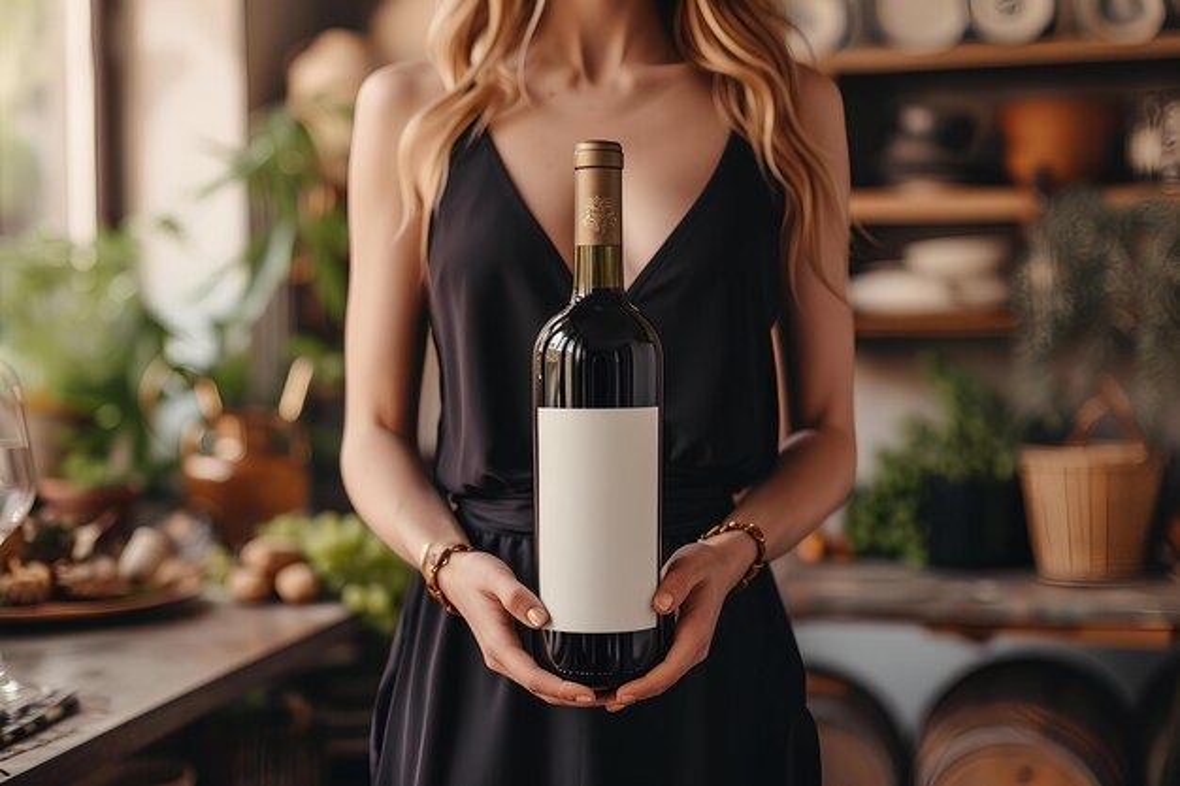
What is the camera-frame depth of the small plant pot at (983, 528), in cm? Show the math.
Edges: (923, 520), (1026, 520)
Actual span parallel to the image plane ≈ 19.0 cm
Apparent span = 1026 - 923 = 103 px
Focal length ≈ 1330 px
Distance = focal length * actual span / apparent span = 1330 * 19.0 / 103 = 245.3 cm
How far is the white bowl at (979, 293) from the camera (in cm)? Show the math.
Edges: (952, 298), (1008, 290)
Actual span parallel to the image plane ≈ 10.6 cm
Apparent span = sqrt((1008 - 952)^2 + (298 - 290)^2) = 57 px
Distance = focal length * actual span / apparent span = 1330 * 10.6 / 57 = 247.3 cm
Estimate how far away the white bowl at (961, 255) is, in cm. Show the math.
Edges: (903, 257), (1005, 257)
Actual span parallel to the image plane ≈ 19.0 cm
Apparent span = 1005 - 903 = 102 px
Distance = focal length * actual span / apparent span = 1330 * 19.0 / 102 = 247.7 cm
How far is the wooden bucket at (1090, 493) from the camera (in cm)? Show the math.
Edges: (1104, 376), (1102, 582)
Actual span parallel to the image plane ≈ 36.5 cm
Apparent span = sqrt((1104 - 1102)^2 + (582 - 376)^2) = 206 px
Distance = focal length * actual span / apparent span = 1330 * 36.5 / 206 = 235.7 cm
